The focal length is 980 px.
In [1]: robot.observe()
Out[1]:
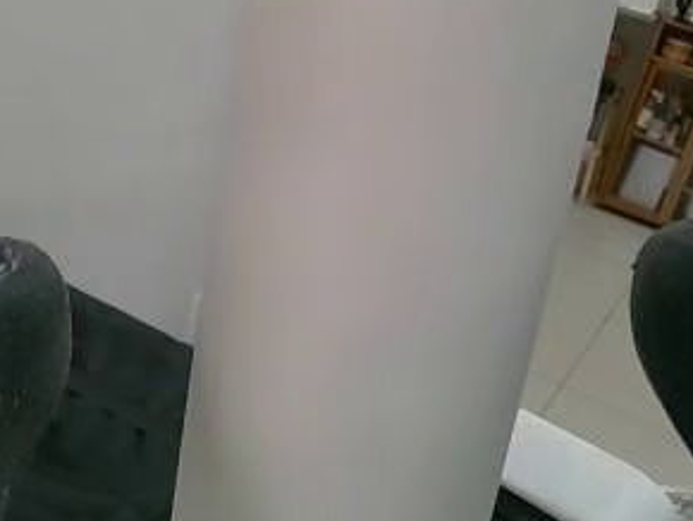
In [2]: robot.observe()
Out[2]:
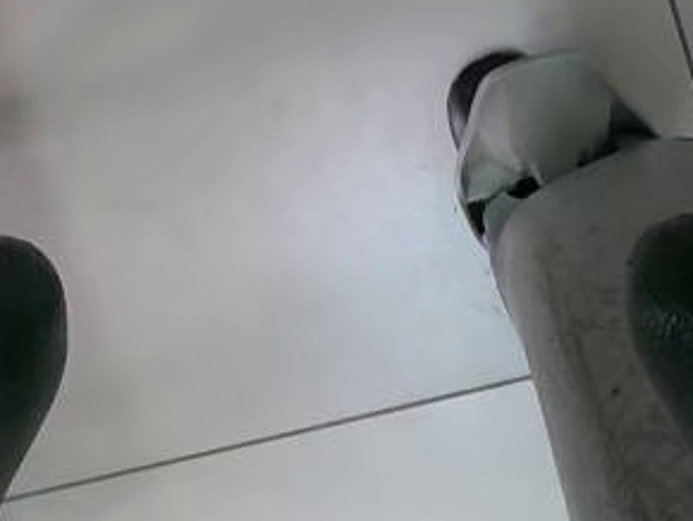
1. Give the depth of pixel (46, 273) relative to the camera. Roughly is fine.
0.10 m
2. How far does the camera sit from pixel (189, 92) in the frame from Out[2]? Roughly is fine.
0.60 m
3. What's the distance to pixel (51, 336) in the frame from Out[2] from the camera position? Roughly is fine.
0.10 m
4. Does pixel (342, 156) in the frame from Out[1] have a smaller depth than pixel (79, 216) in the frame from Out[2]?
yes
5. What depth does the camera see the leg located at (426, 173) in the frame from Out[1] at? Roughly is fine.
0.08 m
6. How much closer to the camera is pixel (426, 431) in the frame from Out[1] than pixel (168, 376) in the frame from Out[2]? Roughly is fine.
0.56 m
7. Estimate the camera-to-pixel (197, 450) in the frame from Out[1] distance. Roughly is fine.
0.10 m
